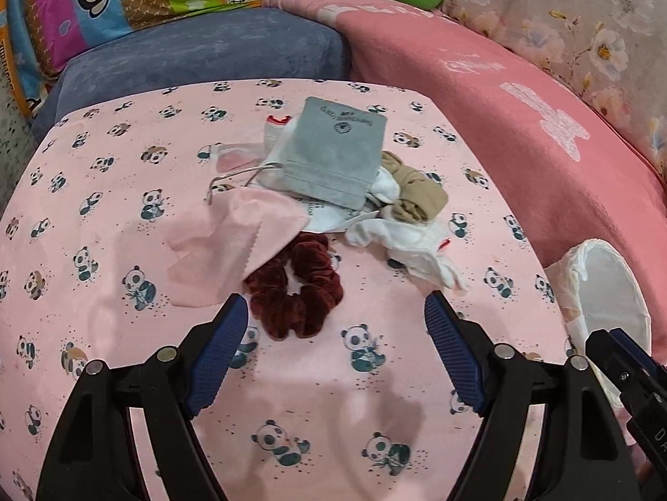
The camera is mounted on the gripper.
Is the grey pouch narrow enough to fit between fingers with a 4 centimeters opening? Answer yes or no.
no
Measured from the pink cloth scrap, is the grey pouch up or down in the camera frame?
up
Getting the grey pouch to the pink cloth scrap means moving it which way on screen, right or left?
left
